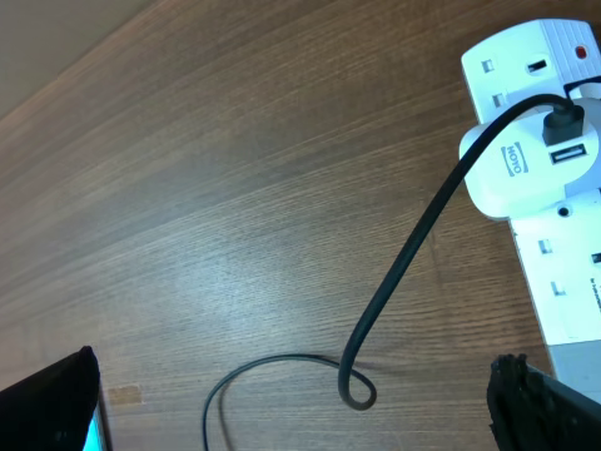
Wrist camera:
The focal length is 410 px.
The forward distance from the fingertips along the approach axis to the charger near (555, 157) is 11.5cm.
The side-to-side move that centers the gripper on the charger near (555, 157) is 12.2cm to the right.
